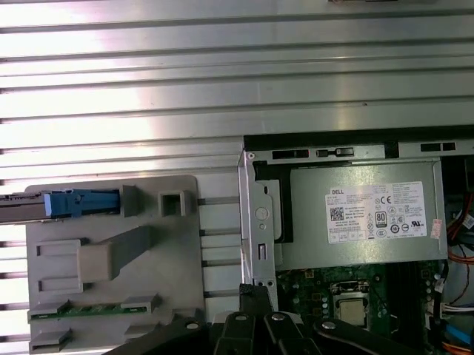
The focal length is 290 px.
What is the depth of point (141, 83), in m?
0.382
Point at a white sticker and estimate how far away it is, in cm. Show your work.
Position in the image: (387, 211)
Edges: (327, 215), (424, 208)
Size in pixels = √((424 − 327)² + (215 − 208)²) = 97 px
True size ≈ 7.6 cm
Depth = focal length × true size / size in pixels = 290 × 7.6 / 97 = 22.7 cm
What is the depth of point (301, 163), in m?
0.216
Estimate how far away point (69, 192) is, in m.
0.246
